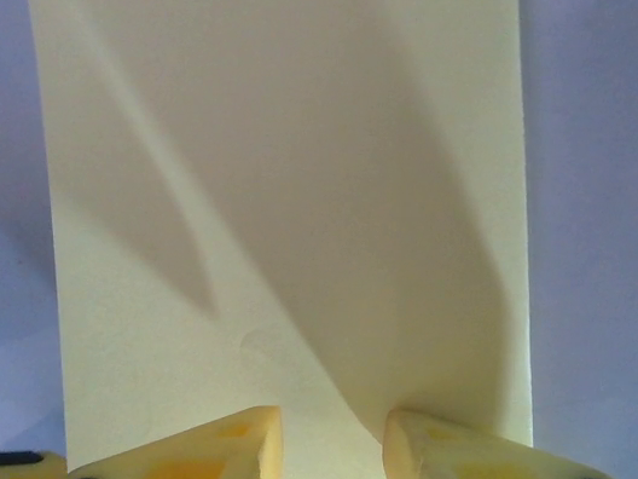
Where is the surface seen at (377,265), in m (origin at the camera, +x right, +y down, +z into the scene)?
(0.010, 0.005, 0.084)

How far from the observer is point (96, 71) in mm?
102

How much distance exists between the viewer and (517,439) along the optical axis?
0.256 ft

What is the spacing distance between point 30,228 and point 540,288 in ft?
0.446

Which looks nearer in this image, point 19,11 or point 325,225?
point 325,225

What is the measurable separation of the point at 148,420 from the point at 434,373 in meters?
0.070

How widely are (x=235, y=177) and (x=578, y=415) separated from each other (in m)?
0.073

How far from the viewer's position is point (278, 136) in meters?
0.088

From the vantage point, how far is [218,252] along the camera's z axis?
0.099 metres

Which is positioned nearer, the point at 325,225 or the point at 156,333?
the point at 325,225

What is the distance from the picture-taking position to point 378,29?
77 millimetres

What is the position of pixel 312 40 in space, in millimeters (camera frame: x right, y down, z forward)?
(-1, -34, 82)

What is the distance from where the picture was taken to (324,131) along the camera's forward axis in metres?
0.084

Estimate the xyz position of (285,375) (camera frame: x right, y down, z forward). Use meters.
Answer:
(-0.007, 0.028, 0.098)

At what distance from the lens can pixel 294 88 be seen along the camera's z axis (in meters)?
0.085

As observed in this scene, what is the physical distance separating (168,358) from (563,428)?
82mm

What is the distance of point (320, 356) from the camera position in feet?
0.305

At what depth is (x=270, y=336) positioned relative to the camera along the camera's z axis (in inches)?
3.84

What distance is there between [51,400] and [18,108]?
0.102 meters

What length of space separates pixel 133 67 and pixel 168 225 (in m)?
0.033

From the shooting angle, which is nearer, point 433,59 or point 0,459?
point 433,59
